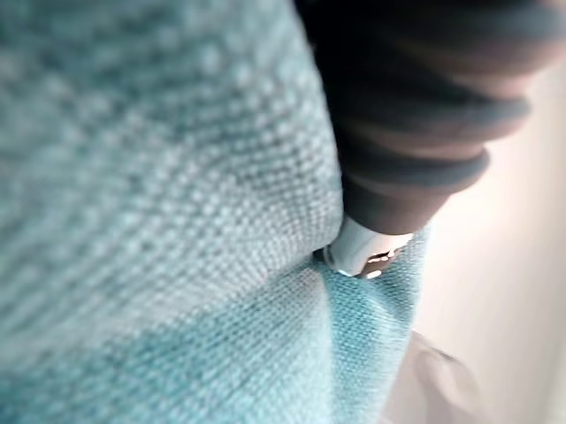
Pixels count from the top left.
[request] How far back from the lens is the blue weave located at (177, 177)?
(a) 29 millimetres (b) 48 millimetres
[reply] b
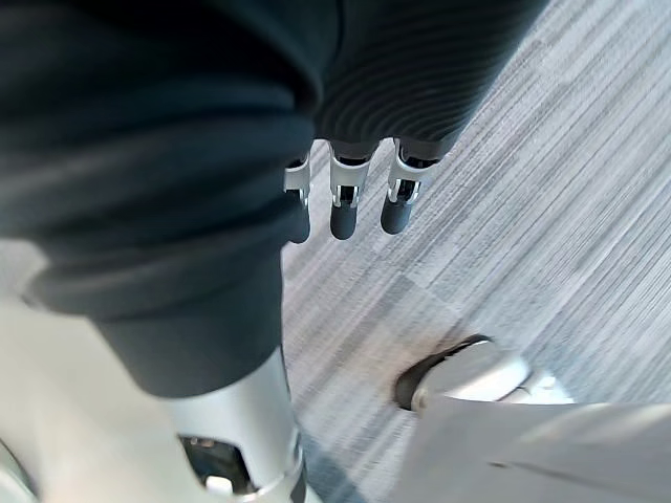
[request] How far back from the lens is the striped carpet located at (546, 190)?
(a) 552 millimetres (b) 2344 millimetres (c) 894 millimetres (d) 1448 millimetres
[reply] a
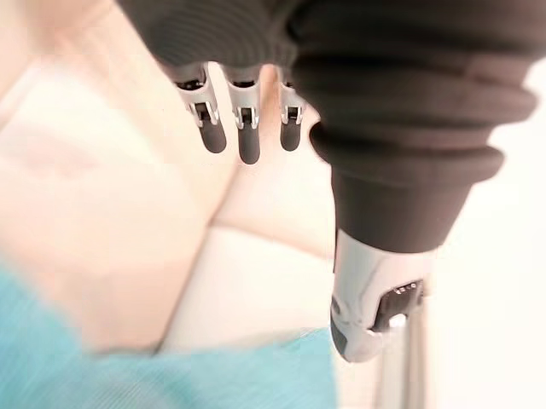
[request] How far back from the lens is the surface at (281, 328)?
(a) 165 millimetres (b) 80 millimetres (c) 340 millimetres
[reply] c
